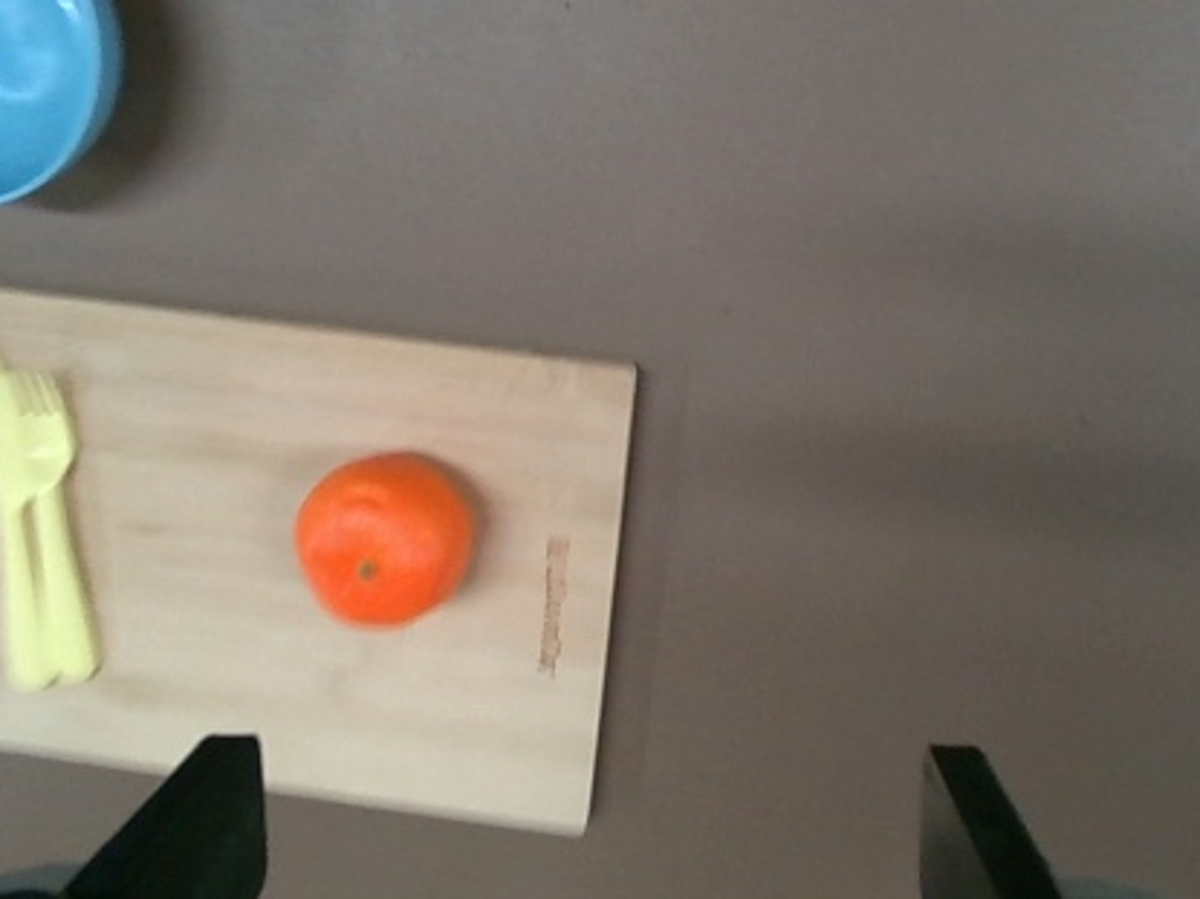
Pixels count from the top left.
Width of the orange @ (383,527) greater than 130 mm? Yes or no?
No
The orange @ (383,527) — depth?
46.7 cm
